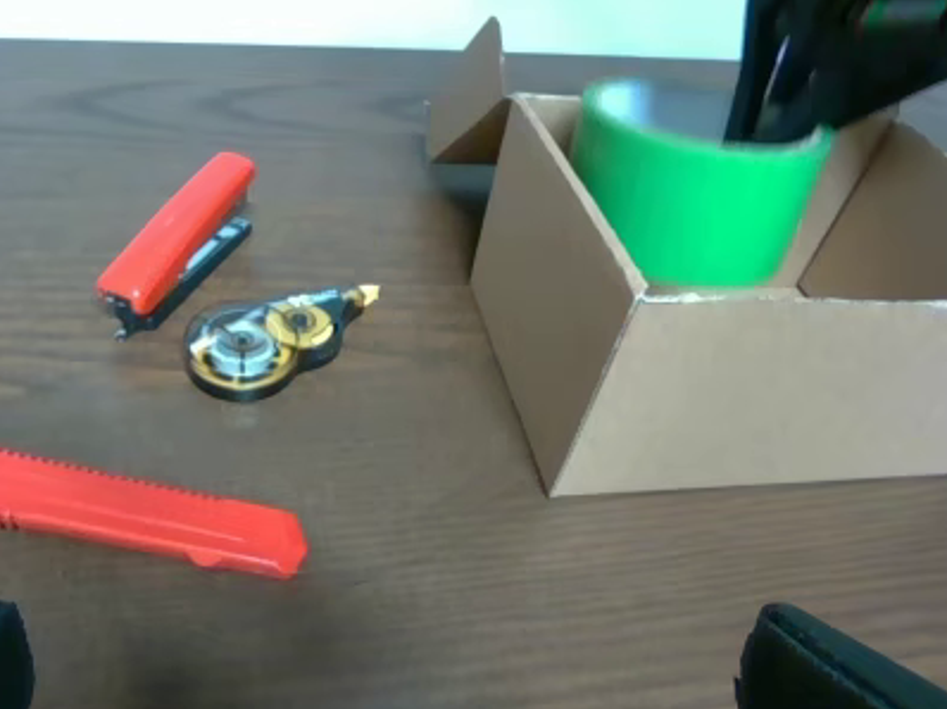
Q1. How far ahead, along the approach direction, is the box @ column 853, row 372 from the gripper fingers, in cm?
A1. 16.5 centimeters

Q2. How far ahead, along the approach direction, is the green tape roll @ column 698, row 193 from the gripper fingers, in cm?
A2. 20.3 centimeters

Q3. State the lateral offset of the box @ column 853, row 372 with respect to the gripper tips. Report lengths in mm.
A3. Right 162 millimeters

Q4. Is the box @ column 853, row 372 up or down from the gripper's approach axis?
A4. Down

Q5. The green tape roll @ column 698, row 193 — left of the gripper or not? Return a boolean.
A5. False

